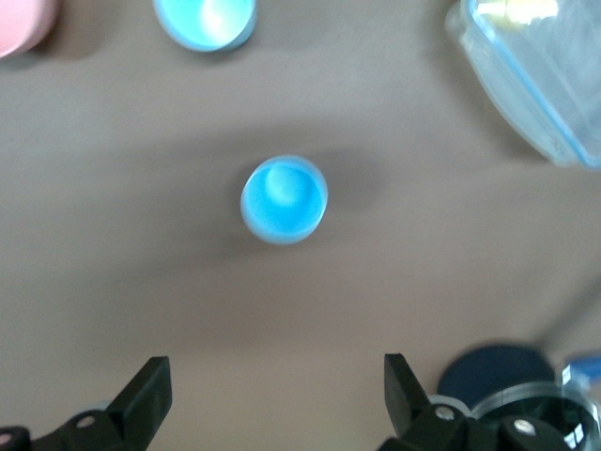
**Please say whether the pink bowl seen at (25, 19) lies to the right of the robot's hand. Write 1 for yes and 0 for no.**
0

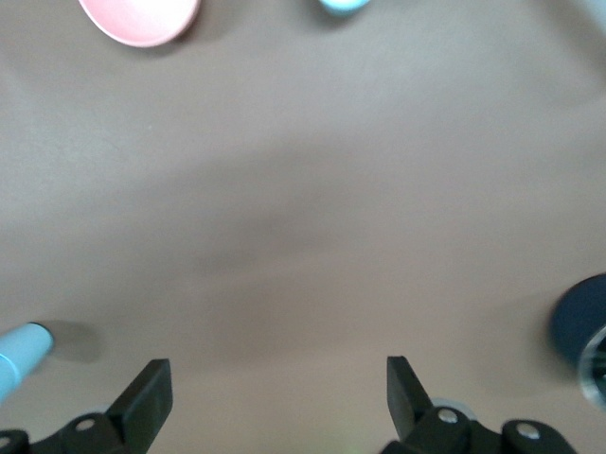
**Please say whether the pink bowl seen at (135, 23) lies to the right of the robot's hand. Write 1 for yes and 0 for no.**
0

